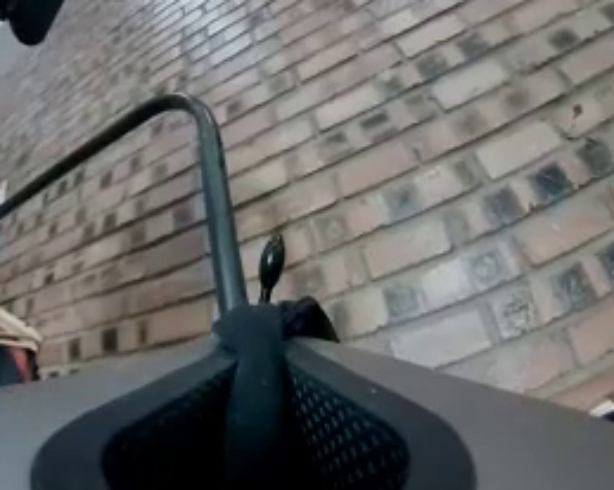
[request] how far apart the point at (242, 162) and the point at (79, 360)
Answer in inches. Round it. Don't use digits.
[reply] twenty-one inches
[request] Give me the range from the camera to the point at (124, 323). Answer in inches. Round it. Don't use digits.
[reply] twenty-six inches
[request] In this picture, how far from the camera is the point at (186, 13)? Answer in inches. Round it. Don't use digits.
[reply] thirty-four inches
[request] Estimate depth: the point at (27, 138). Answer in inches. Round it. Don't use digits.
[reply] forty-three inches
